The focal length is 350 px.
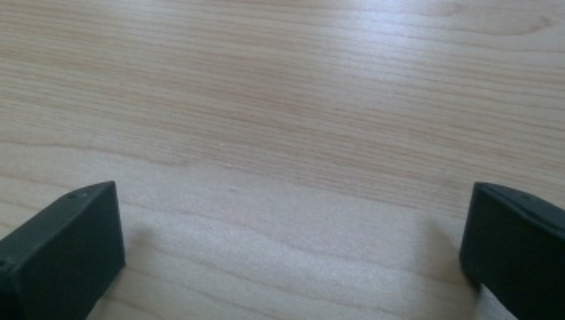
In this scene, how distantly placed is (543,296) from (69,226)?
89 mm

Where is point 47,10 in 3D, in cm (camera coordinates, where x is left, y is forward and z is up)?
(9.7, 13.9, 6.2)

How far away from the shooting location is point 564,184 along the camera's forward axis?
11.0 cm

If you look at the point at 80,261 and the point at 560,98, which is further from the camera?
the point at 560,98

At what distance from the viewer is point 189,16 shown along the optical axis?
139mm

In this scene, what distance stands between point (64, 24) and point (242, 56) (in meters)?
0.074

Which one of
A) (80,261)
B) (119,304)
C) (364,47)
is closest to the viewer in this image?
(80,261)

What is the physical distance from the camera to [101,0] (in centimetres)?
14.3

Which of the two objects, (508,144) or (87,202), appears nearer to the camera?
(87,202)

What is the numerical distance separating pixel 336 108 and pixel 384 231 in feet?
0.146

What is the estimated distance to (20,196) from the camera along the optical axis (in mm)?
100

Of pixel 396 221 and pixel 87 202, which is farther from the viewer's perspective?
pixel 396 221

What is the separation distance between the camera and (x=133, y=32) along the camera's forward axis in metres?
0.134

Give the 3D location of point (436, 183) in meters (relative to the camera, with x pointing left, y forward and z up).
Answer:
(-0.046, 0.108, -0.007)

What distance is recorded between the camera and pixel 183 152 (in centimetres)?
10.9

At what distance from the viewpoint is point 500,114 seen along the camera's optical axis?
0.122m

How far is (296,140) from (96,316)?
2.97 inches

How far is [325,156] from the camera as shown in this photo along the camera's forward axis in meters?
0.111

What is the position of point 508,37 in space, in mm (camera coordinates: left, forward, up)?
(-87, 141, 47)

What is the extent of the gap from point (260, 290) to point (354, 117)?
2.51 inches

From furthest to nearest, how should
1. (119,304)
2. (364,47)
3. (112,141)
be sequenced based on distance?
(364,47), (112,141), (119,304)

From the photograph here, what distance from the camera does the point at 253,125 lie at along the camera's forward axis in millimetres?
116

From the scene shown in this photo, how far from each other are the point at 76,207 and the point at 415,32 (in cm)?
13.2
